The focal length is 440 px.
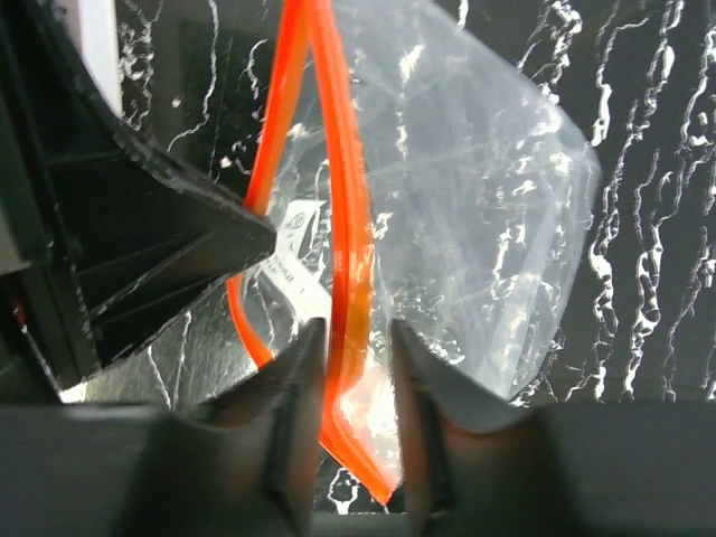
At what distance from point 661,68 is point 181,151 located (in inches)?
15.98

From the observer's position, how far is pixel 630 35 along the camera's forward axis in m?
0.37

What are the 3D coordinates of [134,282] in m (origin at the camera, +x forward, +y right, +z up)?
(0.128, -0.067, -0.003)

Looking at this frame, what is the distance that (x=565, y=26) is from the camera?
0.35 m

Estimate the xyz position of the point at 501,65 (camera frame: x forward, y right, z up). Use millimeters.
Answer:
(343, 110, 164)

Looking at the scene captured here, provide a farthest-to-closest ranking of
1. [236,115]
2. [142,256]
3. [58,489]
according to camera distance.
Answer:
[236,115], [142,256], [58,489]

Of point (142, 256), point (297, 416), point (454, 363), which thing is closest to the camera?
point (297, 416)

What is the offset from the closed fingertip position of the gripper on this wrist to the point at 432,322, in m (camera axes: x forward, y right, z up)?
(0.203, 0.058, -0.020)

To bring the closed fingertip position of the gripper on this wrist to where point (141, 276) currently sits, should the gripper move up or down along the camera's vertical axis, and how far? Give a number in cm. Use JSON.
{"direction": "up", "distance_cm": 1.8}

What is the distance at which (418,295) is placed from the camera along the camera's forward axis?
0.35 metres

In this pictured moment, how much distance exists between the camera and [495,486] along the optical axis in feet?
0.15

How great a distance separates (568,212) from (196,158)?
0.30 meters

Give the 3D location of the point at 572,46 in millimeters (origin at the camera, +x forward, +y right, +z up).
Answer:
(357, 173, 187)

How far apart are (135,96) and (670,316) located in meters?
0.48

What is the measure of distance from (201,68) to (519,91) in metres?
0.24

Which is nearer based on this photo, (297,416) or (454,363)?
(297,416)

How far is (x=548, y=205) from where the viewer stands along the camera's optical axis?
366 mm

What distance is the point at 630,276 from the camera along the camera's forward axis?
39.5 centimetres

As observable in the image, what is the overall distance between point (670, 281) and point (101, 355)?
46.1 centimetres

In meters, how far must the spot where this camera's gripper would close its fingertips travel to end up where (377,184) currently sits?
0.20

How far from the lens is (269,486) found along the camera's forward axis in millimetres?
61

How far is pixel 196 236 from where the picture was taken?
138mm

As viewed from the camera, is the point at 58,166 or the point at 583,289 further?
the point at 583,289

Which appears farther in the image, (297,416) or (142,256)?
(142,256)

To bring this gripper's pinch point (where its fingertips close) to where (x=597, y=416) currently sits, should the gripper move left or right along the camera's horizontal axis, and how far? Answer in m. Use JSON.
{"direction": "right", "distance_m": 0.020}

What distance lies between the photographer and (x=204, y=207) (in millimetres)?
133

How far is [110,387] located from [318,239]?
0.18 m
